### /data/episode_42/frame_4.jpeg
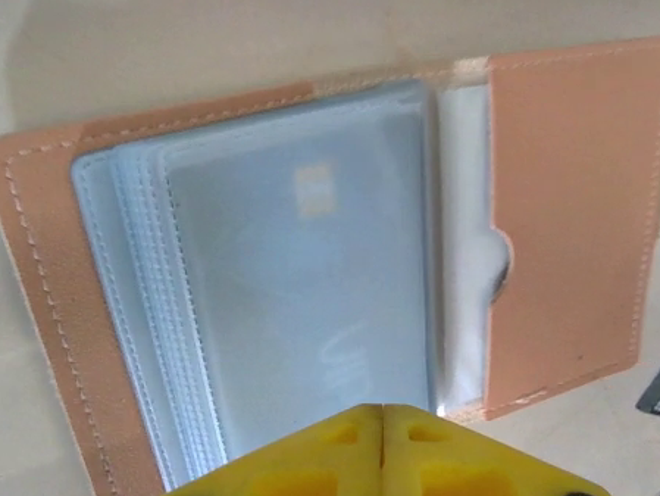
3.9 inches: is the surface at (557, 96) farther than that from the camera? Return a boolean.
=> True
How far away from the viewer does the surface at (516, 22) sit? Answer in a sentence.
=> The camera sees the surface at (516, 22) at a depth of 5.4 inches.
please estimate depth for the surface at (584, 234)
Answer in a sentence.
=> The distance between the camera and the surface at (584, 234) comes out to 6.1 inches.
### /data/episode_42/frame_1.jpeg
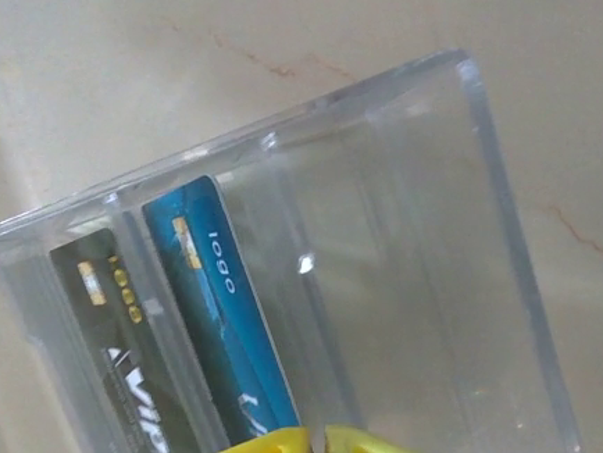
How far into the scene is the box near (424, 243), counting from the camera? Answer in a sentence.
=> The distance from the camera to the box near (424, 243) is 5.6 inches.
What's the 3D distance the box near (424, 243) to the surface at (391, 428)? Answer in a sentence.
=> The Euclidean distance from the box near (424, 243) to the surface at (391, 428) measures 2.1 inches.
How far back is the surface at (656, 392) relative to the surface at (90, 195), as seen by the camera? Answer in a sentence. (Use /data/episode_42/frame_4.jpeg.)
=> The surface at (656, 392) is more remote from the camera than the surface at (90, 195) by 0.8 inches.
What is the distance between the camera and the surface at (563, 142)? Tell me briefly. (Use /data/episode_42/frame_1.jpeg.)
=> The depth of the surface at (563, 142) is 5.5 inches.
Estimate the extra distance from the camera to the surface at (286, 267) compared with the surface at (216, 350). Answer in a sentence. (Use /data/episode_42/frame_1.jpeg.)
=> Behind the surface at (216, 350), at a greater camera distance, sits the surface at (286, 267), by 1.5 inches.
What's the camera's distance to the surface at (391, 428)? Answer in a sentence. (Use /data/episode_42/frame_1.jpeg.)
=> Seen from the camera, the surface at (391, 428) lies at a depth of 5.9 inches.
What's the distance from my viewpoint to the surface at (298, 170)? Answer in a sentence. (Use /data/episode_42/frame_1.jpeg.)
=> From where the picture was taken, the surface at (298, 170) is about 5.7 inches away.
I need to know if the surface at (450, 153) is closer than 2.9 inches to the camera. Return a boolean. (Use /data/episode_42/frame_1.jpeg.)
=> False
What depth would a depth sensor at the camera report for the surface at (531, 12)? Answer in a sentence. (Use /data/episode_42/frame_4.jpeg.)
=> The distance between the camera and the surface at (531, 12) comes out to 5.5 inches.
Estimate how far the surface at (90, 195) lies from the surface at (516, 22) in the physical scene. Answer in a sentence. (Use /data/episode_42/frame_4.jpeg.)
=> The distance from the surface at (516, 22) to the surface at (90, 195) is 4.2 inches.
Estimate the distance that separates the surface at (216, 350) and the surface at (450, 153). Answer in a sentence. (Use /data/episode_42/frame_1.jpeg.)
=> As the crow flies, the surface at (216, 350) to the surface at (450, 153) is 3.1 inches.
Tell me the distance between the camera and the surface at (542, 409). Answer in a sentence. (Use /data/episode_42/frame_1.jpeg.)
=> The surface at (542, 409) has a depth from the camera of 5.9 inches.
